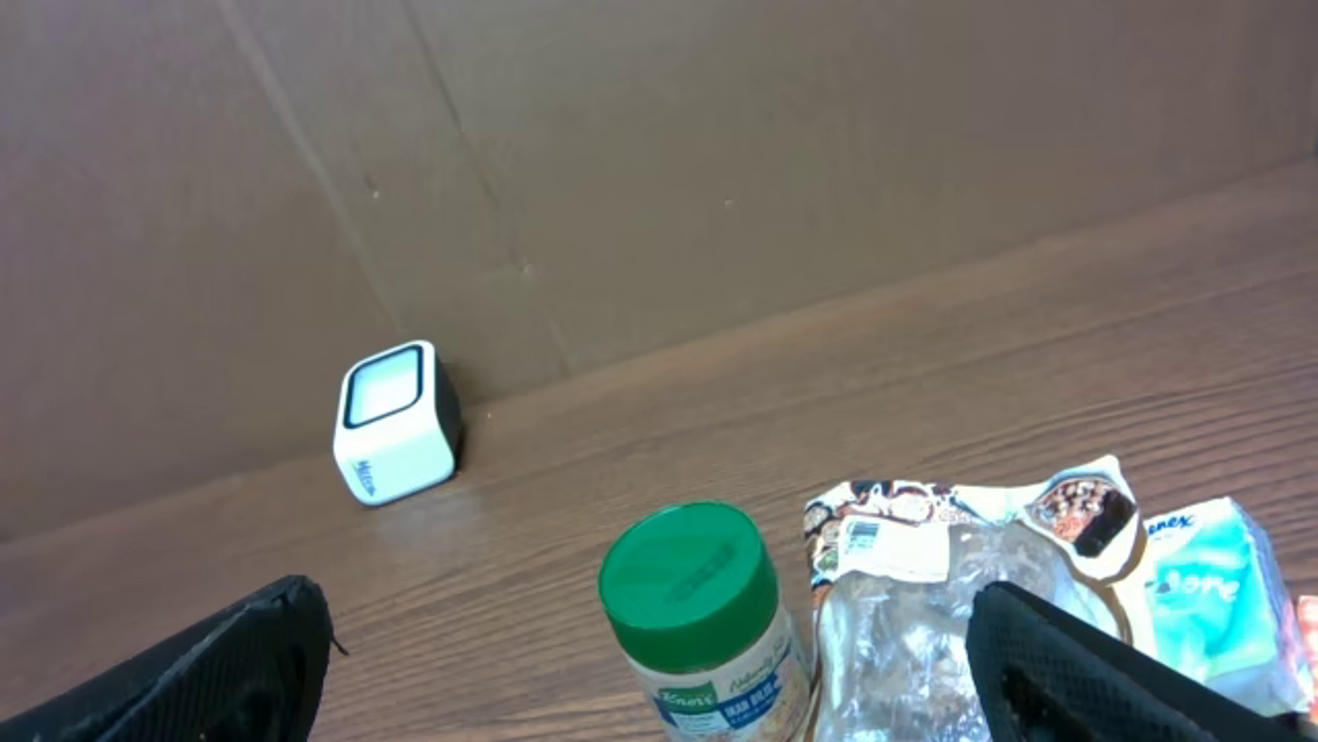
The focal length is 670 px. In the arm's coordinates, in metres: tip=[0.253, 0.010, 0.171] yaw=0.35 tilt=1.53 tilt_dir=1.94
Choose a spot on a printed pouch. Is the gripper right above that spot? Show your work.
Printed pouch: pixel (970, 512)
Spot straight below the gripper: below the picture
Offset right in the picture ≈ 0.095 m
Offset up in the picture ≈ 0.169 m
Picture right, in the arm's axes = (cos(yaw), sin(yaw)) = (cos(0.35), sin(0.35)) = (0.939, 0.343)
Picture up, in the arm's axes = (-sin(yaw), cos(yaw)) = (-0.343, 0.939)
Move = offset right × picture right + offset up × picture up = 0.095 × (0.939, 0.343) + 0.169 × (-0.343, 0.939) = (0.031, 0.191) m
Goal = tip + move = (0.253, 0.010) + (0.031, 0.191) = (0.284, 0.201) m
Distance to move = √(0.031² + 0.191²) = 0.193 m
Lined up (within 0.02 m)? 0.193 ≥ 0.02, so no
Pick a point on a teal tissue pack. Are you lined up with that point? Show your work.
Teal tissue pack: pixel (1216, 588)
Spot straight below the gripper: below the picture
Offset right in the picture ≈ 0.147 m
Offset up in the picture ≈ 0.096 m
Picture right, in the arm's axes = (cos(yaw), sin(yaw)) = (cos(0.35), sin(0.35)) = (0.939, 0.343)
Picture up, in the arm's axes = (-sin(yaw), cos(yaw)) = (-0.343, 0.939)
Move = offset right × picture right + offset up × picture up = 0.147 × (0.939, 0.343) + 0.096 × (-0.343, 0.939) = (0.105, 0.141) m
Goal = tip + move = (0.253, 0.010) + (0.105, 0.141) = (0.358, 0.151) m
Distance to move = √(0.105² + 0.141²) = 0.176 m
Lined up (within 0.02 m)? 0.176 ≥ 0.02, so no
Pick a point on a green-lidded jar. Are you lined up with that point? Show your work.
Green-lidded jar: pixel (692, 598)
Spot straight below the gripper: below the picture
Offset right in the picture ≈ -0.021 m
Offset up in the picture ≈ 0.102 m
Picture right, in the arm's axes = (cos(yaw), sin(yaw)) = (cos(0.35), sin(0.35)) = (0.939, 0.343)
Picture up, in the arm's axes = (-sin(yaw), cos(yaw)) = (-0.343, 0.939)
Move = offset right × picture right + offset up × picture up = -0.021 × (0.939, 0.343) + 0.102 × (-0.343, 0.939) = (-0.055, 0.089) m
Goal = tip + move = (0.253, 0.010) + (-0.055, 0.089) = (0.198, 0.099) m
Distance to move = √((-0.055)² + 0.089²) = 0.105 m
Lined up (within 0.02 m)? 0.105 ≥ 0.02, so no
